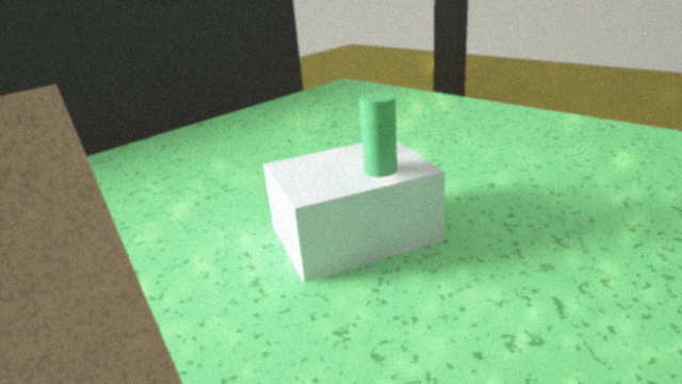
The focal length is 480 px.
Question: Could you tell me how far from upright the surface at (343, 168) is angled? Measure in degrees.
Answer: 90 degrees

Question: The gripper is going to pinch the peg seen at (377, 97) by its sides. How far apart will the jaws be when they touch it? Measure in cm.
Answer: 2.4 centimetres

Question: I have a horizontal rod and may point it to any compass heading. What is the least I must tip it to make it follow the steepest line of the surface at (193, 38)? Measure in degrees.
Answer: 90 degrees

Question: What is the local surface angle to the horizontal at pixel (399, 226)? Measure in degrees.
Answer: 90 degrees

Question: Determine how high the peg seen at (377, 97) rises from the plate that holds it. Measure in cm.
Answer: 5.2 centimetres

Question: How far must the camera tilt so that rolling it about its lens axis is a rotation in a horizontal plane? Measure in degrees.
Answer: 64 degrees

